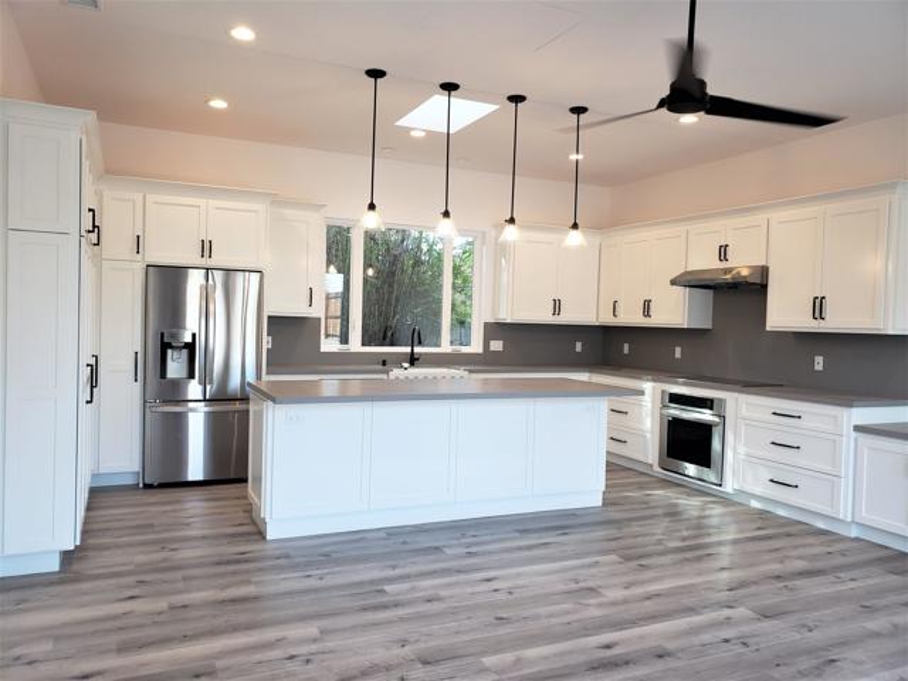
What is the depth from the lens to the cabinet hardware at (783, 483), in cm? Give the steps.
Edge pixels: (767, 480), (798, 487)
Real size across the line of sight ≈ 23.9 cm
Size in the image = √((798 - 767)² + (487 - 480)²) = 32 px
Focal length ≈ 680 px
Depth = focal length · real size / size in the image = 680 · 23.9 / 32 = 507.9 cm
